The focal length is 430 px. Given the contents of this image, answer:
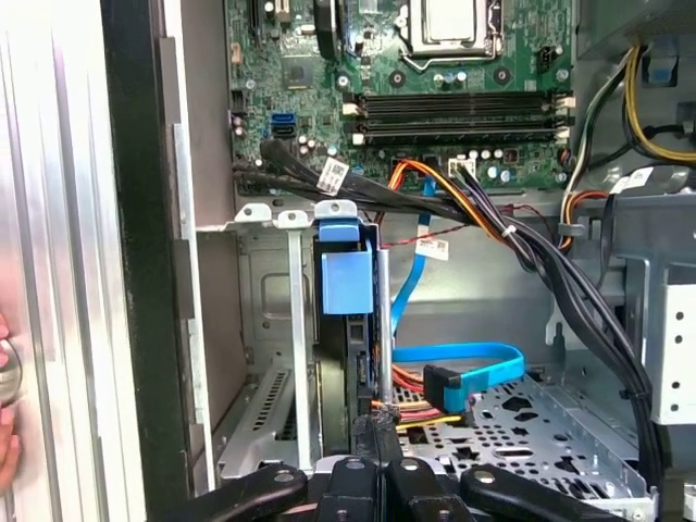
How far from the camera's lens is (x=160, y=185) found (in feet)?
0.53

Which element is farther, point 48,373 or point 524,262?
point 48,373

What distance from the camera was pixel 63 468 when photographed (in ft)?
1.18

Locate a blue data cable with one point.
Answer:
(480, 380)

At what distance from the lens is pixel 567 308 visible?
0.23 meters

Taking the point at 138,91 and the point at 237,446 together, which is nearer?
the point at 138,91

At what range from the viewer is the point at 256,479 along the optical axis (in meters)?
0.10

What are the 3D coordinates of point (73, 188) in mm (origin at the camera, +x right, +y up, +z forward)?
(-214, 61, 334)

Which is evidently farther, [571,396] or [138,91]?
[571,396]

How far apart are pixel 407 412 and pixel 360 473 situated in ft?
0.28

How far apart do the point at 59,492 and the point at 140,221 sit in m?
0.33

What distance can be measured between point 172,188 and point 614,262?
1.044ft

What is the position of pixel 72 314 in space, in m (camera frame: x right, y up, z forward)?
(-0.222, -0.039, 0.346)

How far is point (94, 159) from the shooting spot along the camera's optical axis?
0.33 m

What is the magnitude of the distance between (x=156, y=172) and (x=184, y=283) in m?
0.04

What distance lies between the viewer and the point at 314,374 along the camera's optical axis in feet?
0.63

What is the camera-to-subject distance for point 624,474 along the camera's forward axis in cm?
20.8

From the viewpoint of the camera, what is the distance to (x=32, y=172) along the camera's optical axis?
333mm
